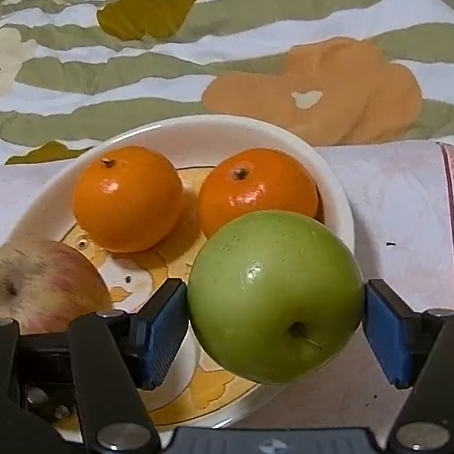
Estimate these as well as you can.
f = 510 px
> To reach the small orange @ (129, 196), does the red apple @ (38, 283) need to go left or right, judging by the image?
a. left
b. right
b
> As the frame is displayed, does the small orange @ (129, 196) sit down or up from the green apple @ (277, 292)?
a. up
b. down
a
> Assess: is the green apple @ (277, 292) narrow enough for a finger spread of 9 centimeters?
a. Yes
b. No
a
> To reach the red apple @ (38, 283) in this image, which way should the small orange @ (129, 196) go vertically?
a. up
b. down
b
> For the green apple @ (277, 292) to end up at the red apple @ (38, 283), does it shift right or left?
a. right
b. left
b
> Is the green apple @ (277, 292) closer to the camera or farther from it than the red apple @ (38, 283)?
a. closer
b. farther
a
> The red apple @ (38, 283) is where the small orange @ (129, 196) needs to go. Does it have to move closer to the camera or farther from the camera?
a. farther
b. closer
b
